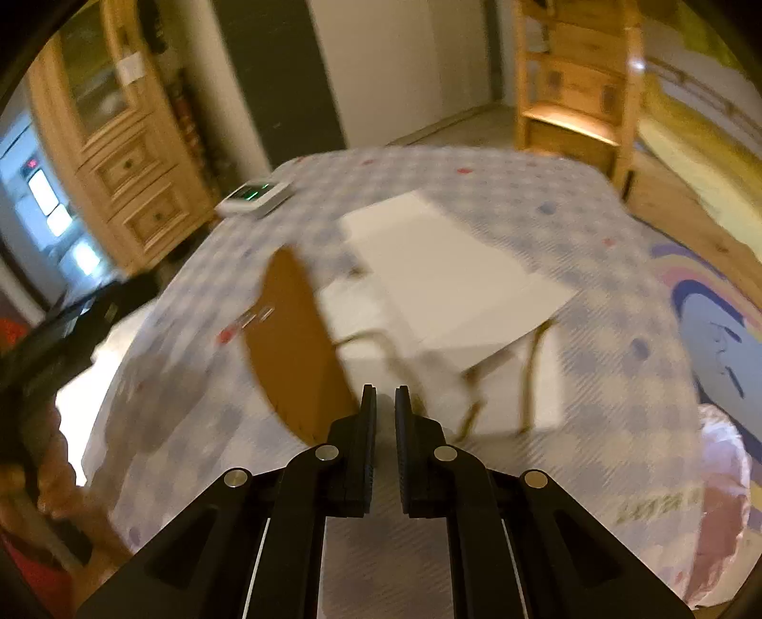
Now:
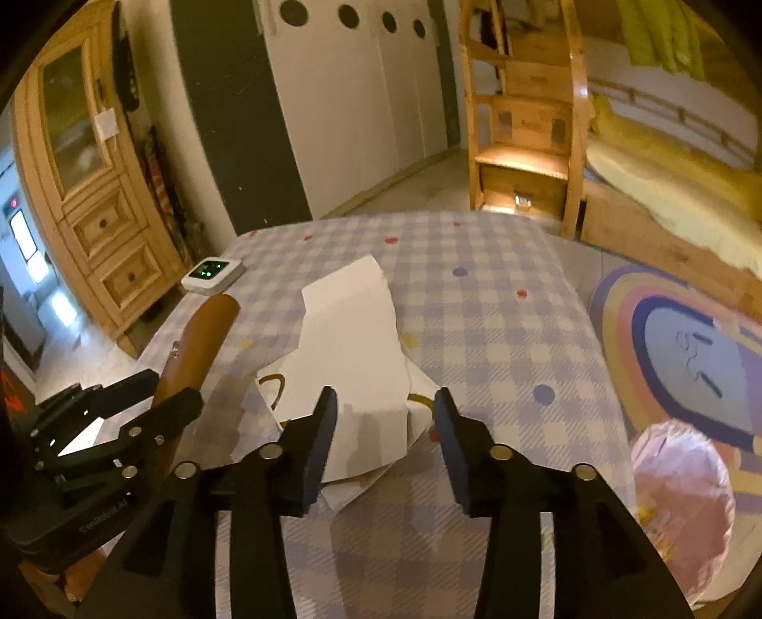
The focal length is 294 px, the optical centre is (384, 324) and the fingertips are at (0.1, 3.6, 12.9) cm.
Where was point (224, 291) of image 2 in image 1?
[271, 212]
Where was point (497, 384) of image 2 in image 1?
[596, 329]
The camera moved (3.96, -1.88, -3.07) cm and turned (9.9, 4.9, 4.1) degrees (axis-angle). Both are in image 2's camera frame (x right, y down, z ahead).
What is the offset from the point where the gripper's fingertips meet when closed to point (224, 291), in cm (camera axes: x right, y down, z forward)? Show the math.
In image 1: (271, 212)
Lens distortion: too large to triangulate
Estimated depth ≈ 30.6 cm
Right of the camera ≈ -18.7 cm
Down from the camera ≈ -3.9 cm
Offset = (right, down, depth) - fingertips = (-18.7, -3.9, 30.6) - (0.1, 3.6, 12.9) = (-18.8, -7.5, 17.7) cm
Between the fingers? no
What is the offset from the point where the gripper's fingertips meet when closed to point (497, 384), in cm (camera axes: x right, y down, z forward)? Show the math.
In image 1: (596, 329)
Lens distortion: too large to triangulate
Estimated depth ≈ 17.3 cm
Right of the camera ≈ 7.1 cm
Down from the camera ≈ 3.8 cm
Offset = (right, down, depth) - fingertips = (7.1, 3.8, 17.3) - (0.1, 3.6, 12.9) = (7.0, 0.2, 4.4) cm
Between the fingers? no
